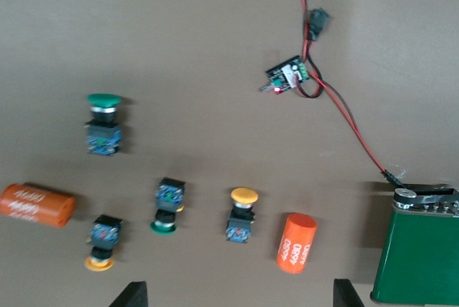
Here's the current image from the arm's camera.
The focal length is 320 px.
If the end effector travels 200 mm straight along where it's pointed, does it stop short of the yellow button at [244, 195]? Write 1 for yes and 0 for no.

1

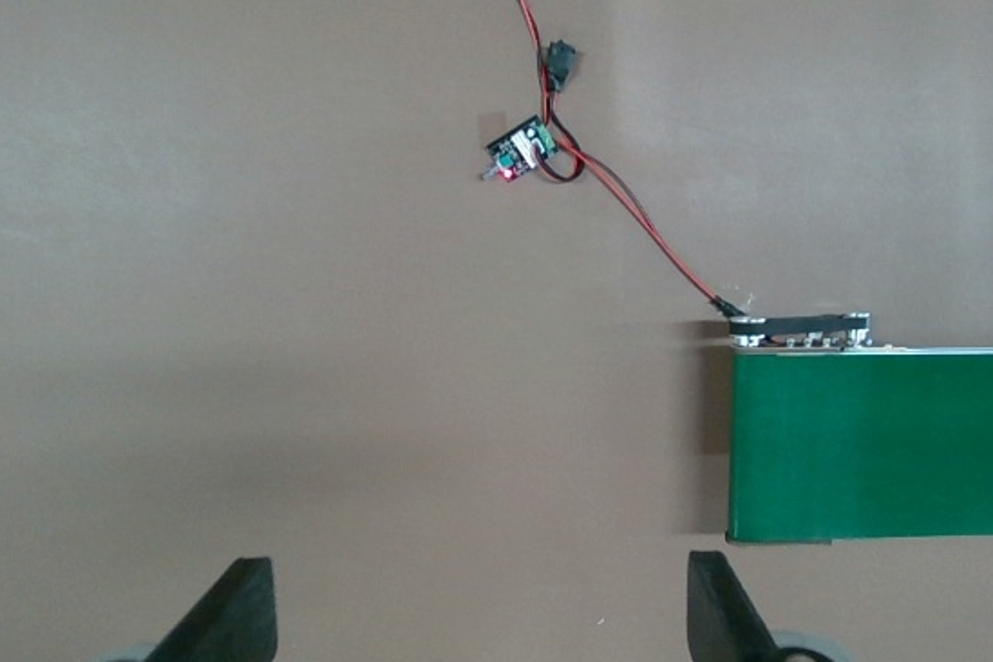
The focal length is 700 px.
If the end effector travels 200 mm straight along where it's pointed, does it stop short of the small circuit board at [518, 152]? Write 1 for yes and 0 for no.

1

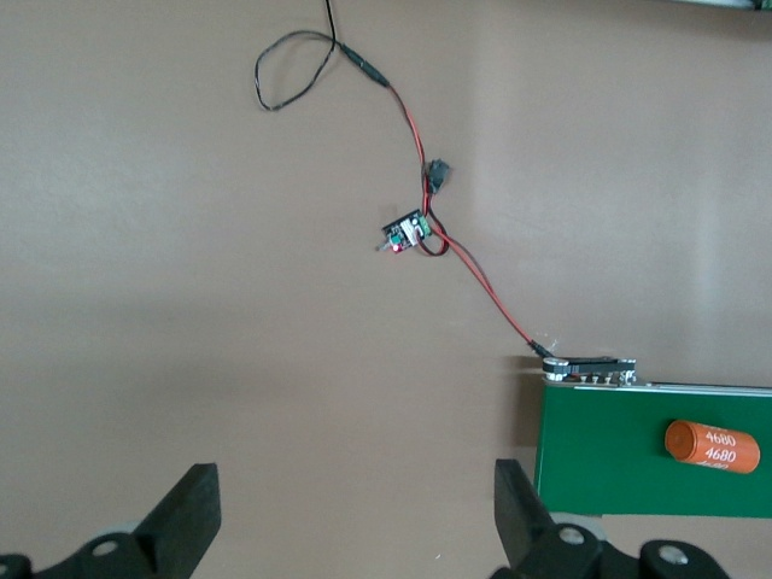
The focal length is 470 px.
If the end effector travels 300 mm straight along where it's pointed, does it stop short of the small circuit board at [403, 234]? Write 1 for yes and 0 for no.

1

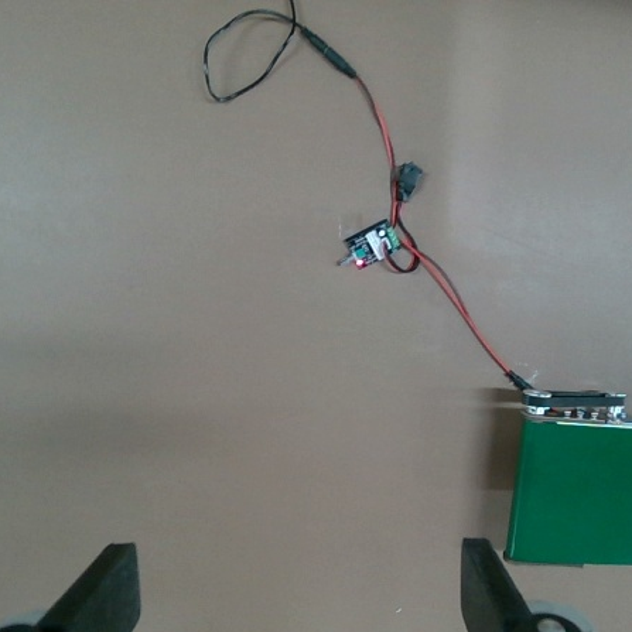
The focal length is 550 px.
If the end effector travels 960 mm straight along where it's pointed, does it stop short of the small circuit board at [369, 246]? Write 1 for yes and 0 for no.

0

